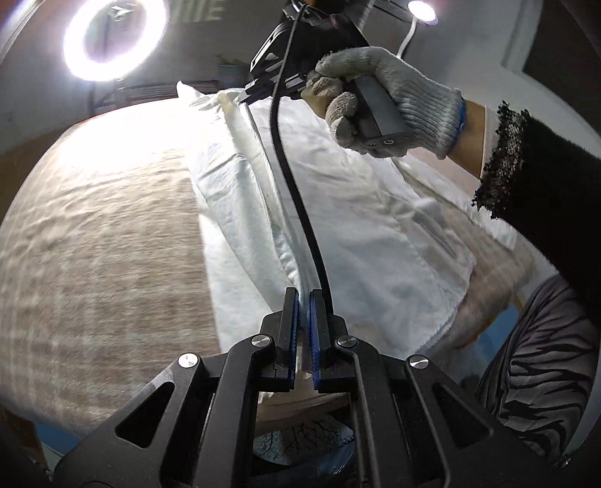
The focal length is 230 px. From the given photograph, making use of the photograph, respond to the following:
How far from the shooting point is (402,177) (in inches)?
14.95

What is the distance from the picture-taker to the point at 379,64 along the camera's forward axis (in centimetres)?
13.2

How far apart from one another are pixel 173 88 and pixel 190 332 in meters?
1.072

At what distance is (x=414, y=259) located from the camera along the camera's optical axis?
9.68 inches

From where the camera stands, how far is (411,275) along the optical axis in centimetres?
23.0

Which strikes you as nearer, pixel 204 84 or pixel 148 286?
pixel 148 286

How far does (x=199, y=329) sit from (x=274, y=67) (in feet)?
0.848

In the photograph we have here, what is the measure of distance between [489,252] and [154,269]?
498mm

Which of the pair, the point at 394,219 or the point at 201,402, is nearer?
the point at 201,402

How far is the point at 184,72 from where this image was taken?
0.793 m

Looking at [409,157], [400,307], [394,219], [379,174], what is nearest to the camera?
[400,307]

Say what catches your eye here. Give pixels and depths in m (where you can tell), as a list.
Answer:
- shirt [358,225]: 0.258 m
- black cable [298,202]

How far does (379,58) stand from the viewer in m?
0.130

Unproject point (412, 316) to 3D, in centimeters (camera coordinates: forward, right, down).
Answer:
(19.7, 10.7, 7.0)

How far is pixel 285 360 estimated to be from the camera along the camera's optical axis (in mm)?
73

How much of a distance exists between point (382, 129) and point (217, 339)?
18.9 cm

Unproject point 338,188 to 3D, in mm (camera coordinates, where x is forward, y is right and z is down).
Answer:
(294, 50, -72)

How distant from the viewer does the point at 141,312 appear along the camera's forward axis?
14.8cm
